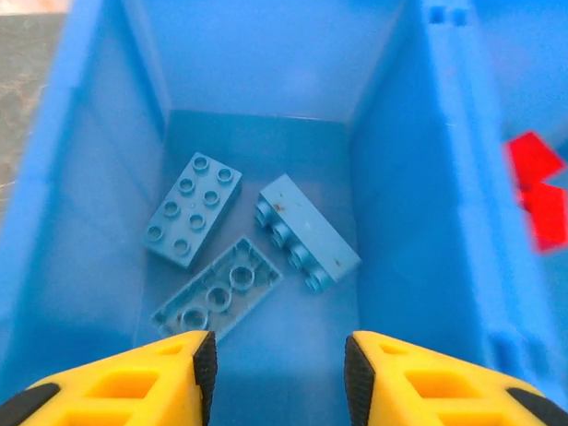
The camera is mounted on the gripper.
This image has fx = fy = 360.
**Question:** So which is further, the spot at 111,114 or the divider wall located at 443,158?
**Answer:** the spot at 111,114

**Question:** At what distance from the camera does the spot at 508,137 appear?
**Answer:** 26.2 cm

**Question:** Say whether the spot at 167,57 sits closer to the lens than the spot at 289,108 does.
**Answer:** yes

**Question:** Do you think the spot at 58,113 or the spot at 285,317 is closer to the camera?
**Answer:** the spot at 58,113

